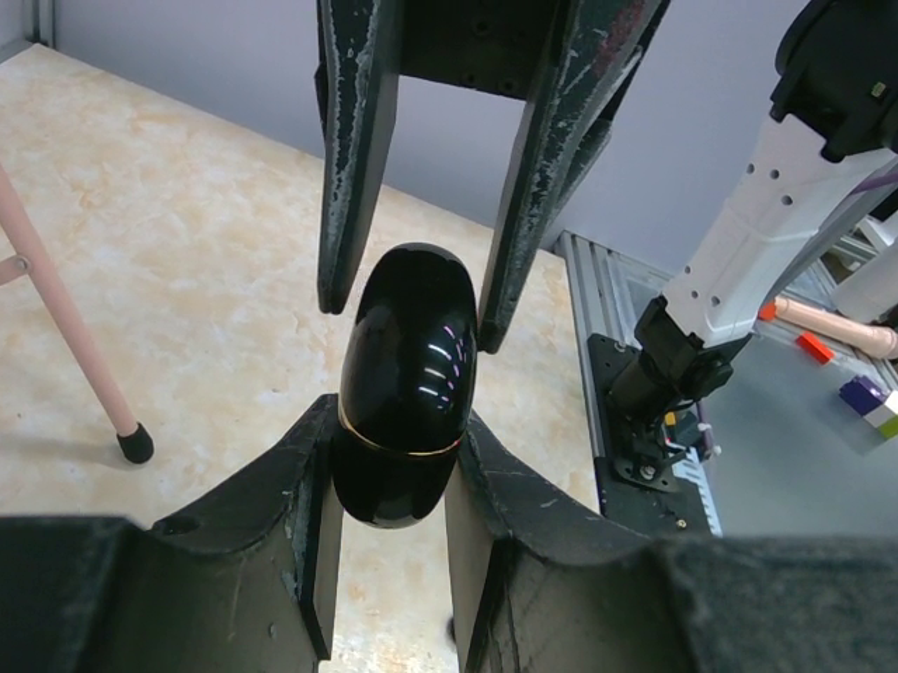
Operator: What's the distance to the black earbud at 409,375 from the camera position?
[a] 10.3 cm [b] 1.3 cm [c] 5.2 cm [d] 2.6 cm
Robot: [a]
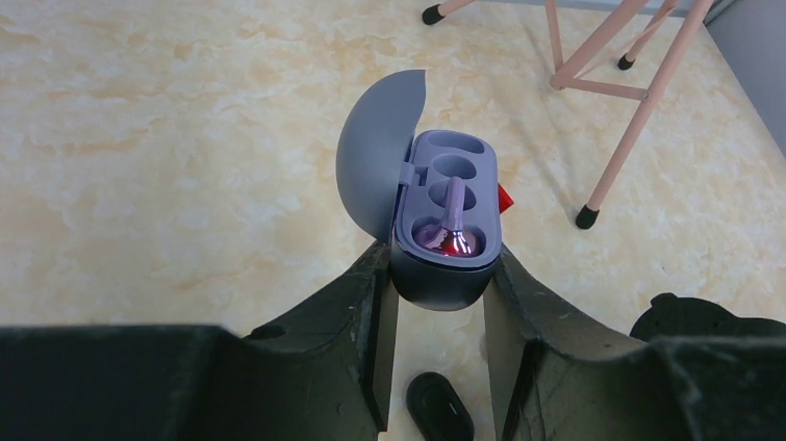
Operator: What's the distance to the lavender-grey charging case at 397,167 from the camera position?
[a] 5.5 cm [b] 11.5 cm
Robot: [b]
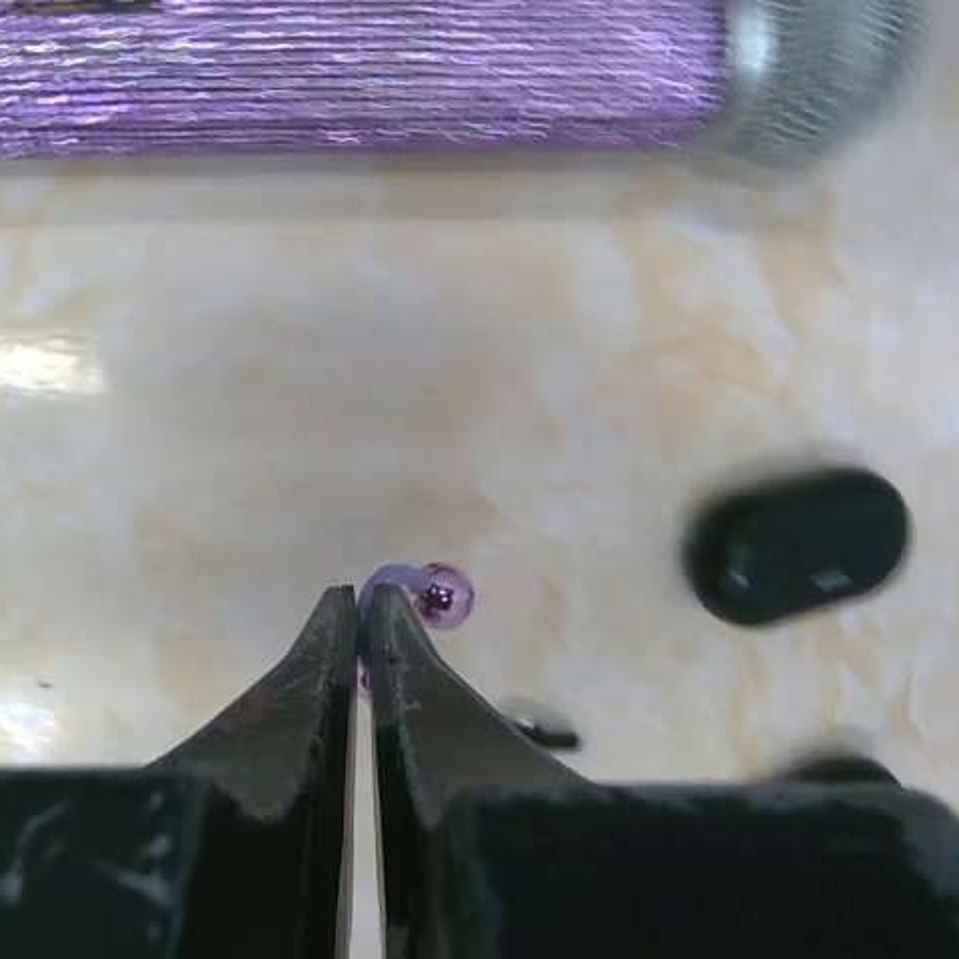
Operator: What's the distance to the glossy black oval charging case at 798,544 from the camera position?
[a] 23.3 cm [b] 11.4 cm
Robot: [a]
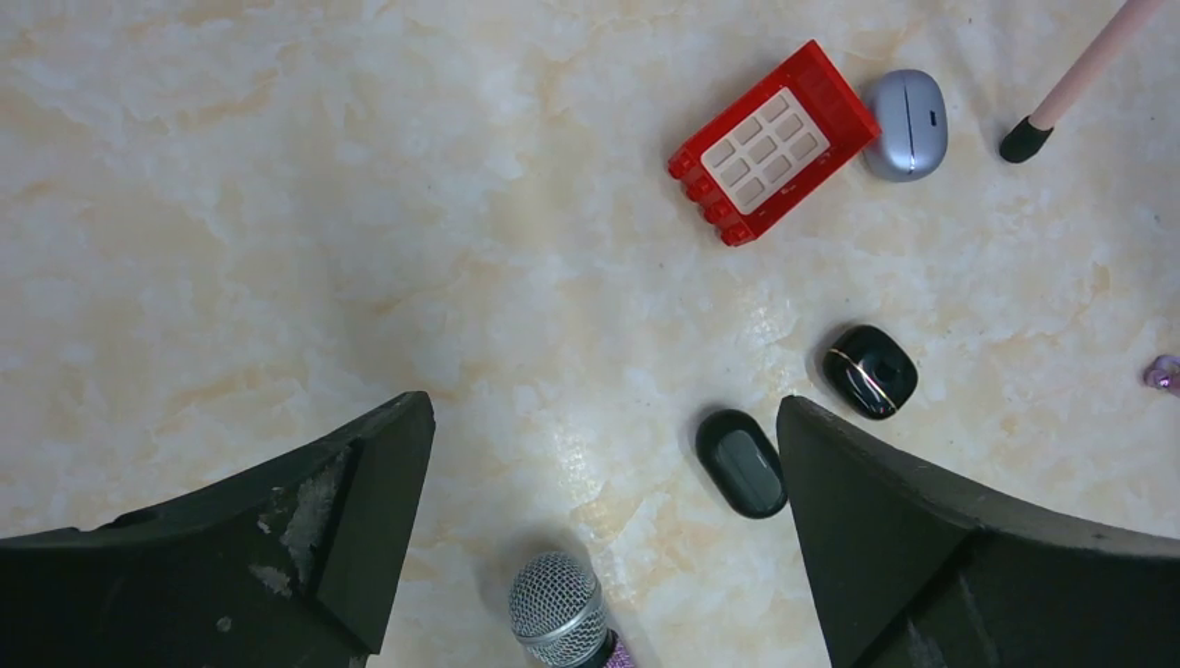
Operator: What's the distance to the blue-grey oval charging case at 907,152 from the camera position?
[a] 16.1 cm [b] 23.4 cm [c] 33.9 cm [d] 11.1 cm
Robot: [c]
